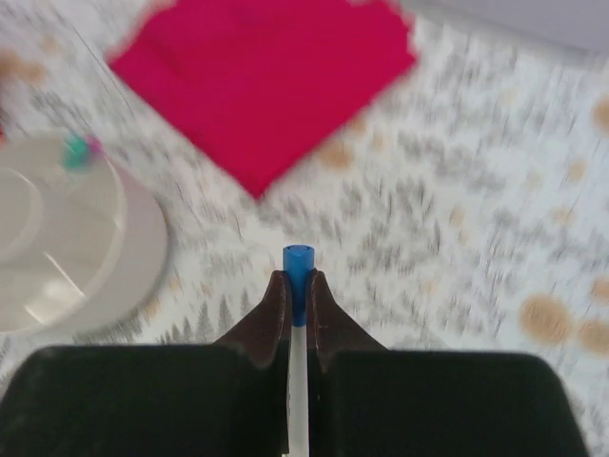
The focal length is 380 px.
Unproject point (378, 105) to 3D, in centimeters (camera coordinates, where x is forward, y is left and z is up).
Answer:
(39.2, -7.7, 13.4)

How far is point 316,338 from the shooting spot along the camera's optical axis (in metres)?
0.082

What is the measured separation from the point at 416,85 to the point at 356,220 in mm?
167

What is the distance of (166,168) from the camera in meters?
0.390

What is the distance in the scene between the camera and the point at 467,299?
1.063 feet

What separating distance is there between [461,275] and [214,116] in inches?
11.21

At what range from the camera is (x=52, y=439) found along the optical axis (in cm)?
2.9

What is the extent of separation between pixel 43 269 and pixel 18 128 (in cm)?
20.7

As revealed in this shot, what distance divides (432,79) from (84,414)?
17.19 inches

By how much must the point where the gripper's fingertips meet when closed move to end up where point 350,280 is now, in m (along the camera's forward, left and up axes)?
(0.189, -0.043, -0.024)

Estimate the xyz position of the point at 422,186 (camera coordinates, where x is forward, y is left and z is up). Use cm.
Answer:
(36.0, -11.4, 4.5)

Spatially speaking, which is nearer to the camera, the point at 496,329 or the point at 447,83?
the point at 496,329

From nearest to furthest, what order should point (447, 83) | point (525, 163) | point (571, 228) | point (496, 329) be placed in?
1. point (496, 329)
2. point (571, 228)
3. point (525, 163)
4. point (447, 83)

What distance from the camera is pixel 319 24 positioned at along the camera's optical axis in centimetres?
40.6

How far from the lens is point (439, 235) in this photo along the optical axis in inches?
13.53

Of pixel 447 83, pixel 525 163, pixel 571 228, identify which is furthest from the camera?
pixel 447 83

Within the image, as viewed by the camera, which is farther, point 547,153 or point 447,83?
point 447,83

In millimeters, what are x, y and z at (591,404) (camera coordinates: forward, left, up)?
(291, -225, -135)

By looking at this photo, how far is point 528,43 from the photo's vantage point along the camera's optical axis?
0.378 m

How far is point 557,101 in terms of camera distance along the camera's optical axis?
1.238ft

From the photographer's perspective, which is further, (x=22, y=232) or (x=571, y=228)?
(x=571, y=228)

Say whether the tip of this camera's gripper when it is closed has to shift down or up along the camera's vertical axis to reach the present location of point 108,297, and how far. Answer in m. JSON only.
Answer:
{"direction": "down", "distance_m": 0.028}

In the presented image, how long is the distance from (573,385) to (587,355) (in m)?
0.028

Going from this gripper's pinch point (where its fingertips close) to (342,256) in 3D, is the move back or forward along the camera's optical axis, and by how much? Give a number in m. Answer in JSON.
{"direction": "forward", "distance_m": 0.196}

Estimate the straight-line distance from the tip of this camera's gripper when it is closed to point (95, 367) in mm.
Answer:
118

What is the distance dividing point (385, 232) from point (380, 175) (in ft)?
0.194

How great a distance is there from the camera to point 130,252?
0.278 m
